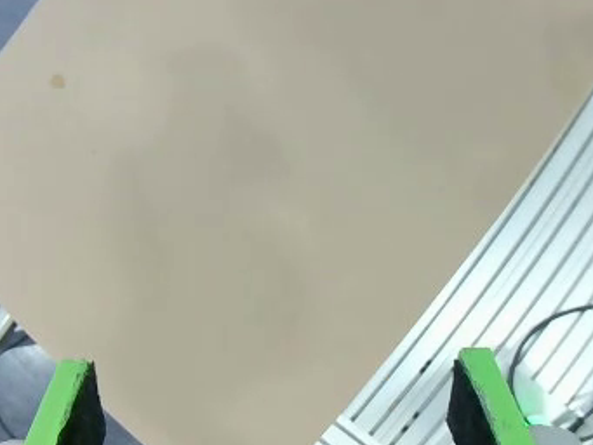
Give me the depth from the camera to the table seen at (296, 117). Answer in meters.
0.665 m

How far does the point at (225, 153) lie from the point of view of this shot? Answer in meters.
0.675 m

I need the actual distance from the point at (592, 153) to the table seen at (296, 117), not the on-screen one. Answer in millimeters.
387 mm

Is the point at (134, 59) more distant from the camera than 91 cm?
No

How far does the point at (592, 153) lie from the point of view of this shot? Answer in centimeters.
74.5 cm

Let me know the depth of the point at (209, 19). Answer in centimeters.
68.6 cm

